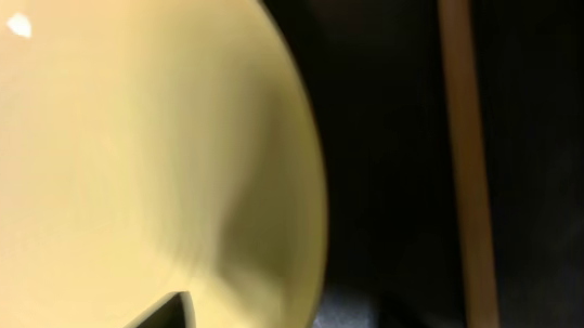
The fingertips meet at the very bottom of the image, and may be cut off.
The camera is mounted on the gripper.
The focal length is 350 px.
How far to the left or right of where the gripper is pointing is the tan strip at [455, 15]?
Answer:
4.7 centimetres right
What's the z-distance of the tan strip at [455, 15] from the camera?
Answer:
9.1 centimetres
Which direction along the image's vertical axis must the gripper shift to point at the tan strip at [455, 15]?
Answer:
up
